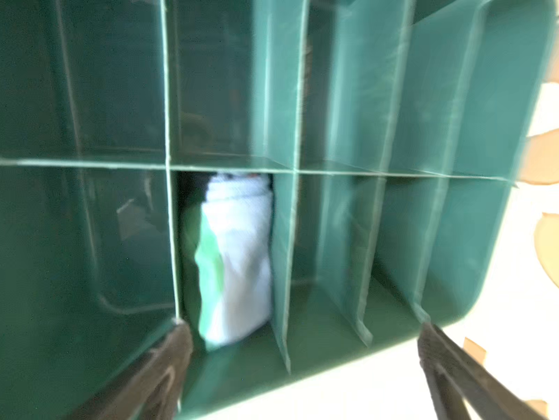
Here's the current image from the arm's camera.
<question>Quick one: pixel (73, 391) or pixel (249, 66), which is farther out from the camera? Reply in plain English.</question>
<answer>The more distant is pixel (249, 66).</answer>
<question>Quick one: pixel (173, 334) or pixel (135, 102), which is farther out from the camera? Reply in plain English.</question>
<answer>The more distant is pixel (135, 102).</answer>
<question>Quick one: pixel (140, 273) or pixel (496, 291), which is farther out from the camera? Reply in plain English.</question>
<answer>The more distant is pixel (496, 291).</answer>
<question>How far does pixel (441, 232) lie from the point of view of this shot (centimetres)? Reply in plain English.</question>
<answer>Depth: 21.4 centimeters.</answer>
